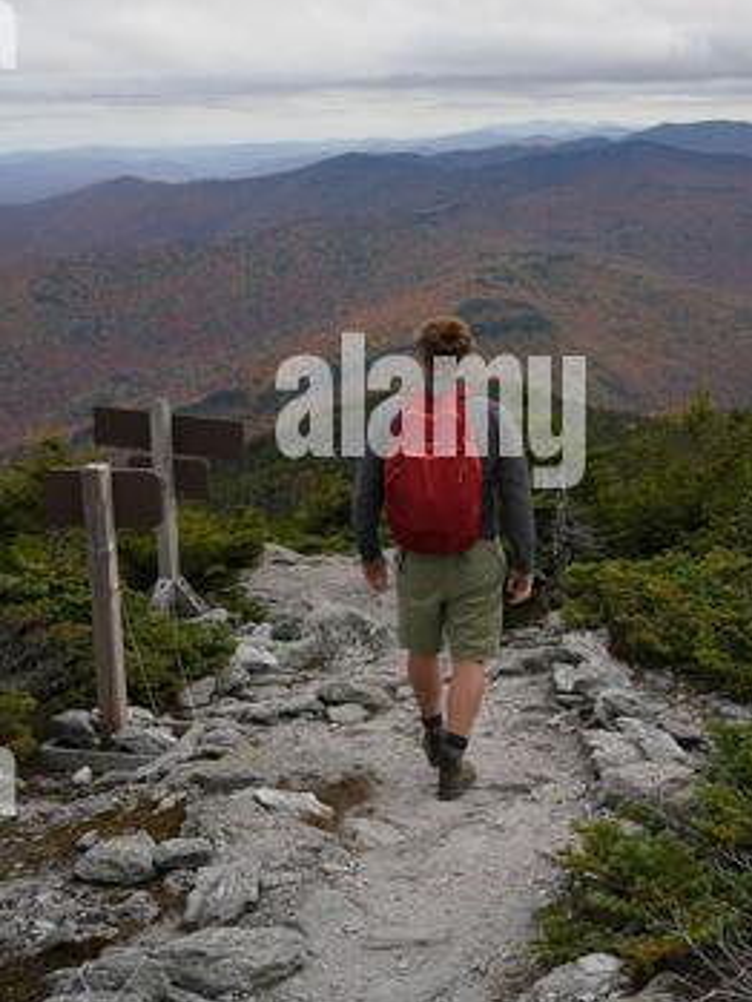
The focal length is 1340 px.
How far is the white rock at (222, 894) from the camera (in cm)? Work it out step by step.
Edge pixels: (188, 894), (260, 893)
True size: about 27.3 cm
Size in the image = sqrt((260 - 188)^2 + (894 - 893)^2) = 72 px
Depth = focal length * true size / size in the image = 1340 * 27.3 / 72 = 508.1 cm
